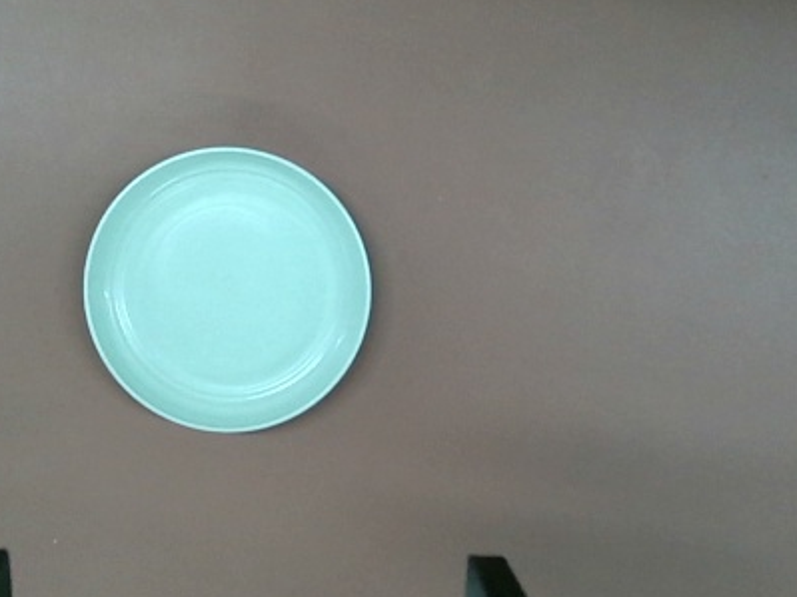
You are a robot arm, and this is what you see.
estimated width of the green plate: 19.9 cm.
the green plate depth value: 55.2 cm.
